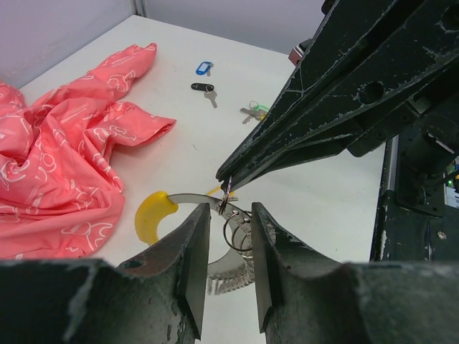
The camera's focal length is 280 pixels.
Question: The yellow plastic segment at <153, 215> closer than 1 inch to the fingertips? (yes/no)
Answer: no

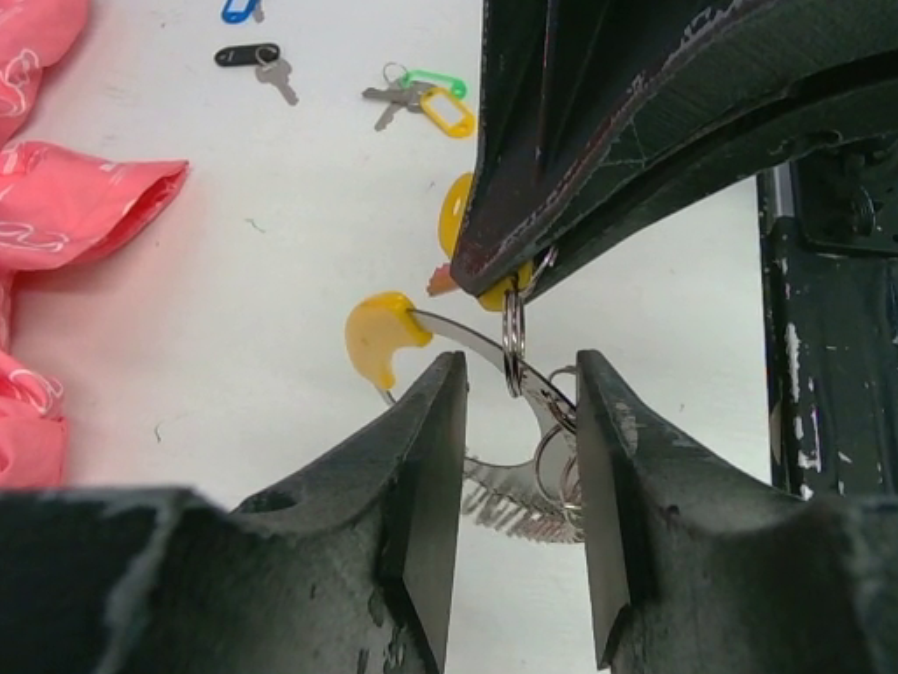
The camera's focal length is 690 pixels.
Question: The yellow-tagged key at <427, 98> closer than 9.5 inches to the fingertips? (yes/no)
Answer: no

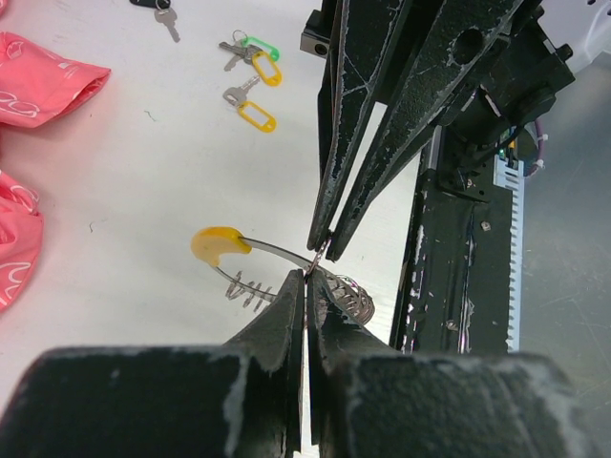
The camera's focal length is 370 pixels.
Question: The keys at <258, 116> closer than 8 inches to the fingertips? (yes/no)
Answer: no

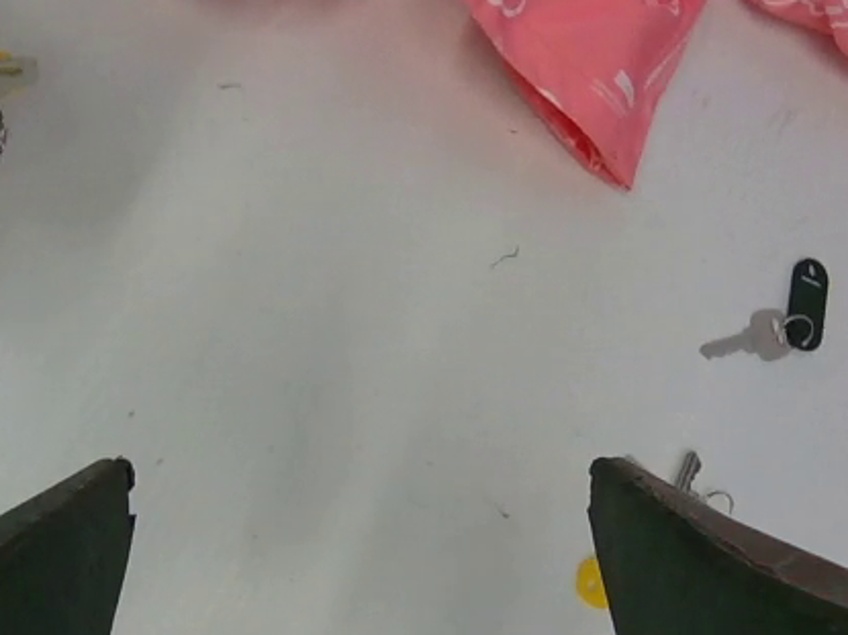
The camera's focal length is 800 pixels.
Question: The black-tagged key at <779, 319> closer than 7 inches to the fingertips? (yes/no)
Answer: no

